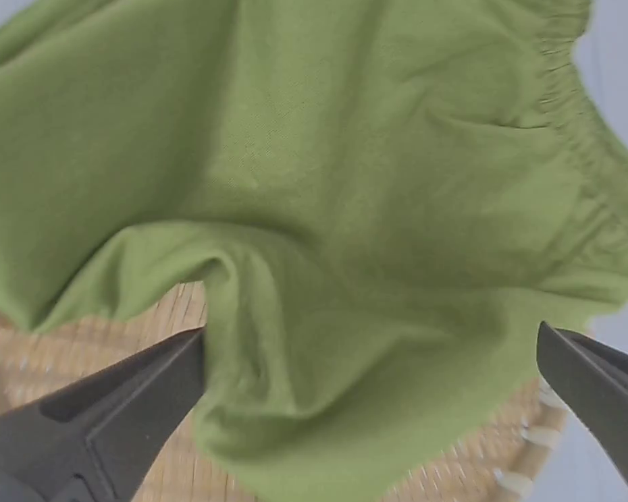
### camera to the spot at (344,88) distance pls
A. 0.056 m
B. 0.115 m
B

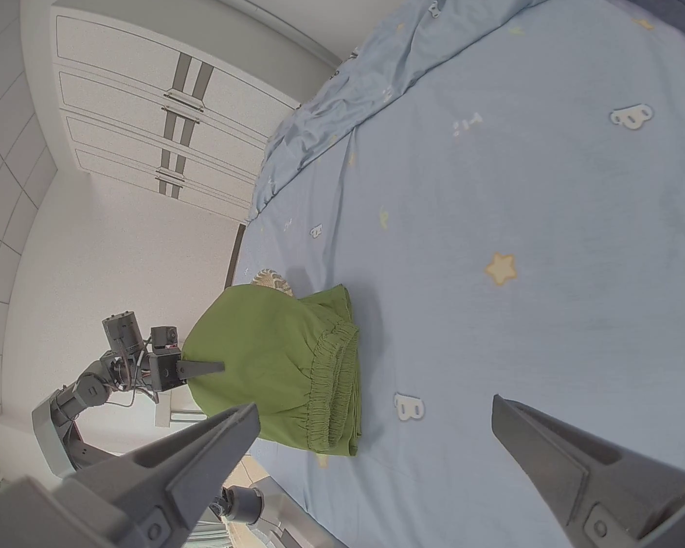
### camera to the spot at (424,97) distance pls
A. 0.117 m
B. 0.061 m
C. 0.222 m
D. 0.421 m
D

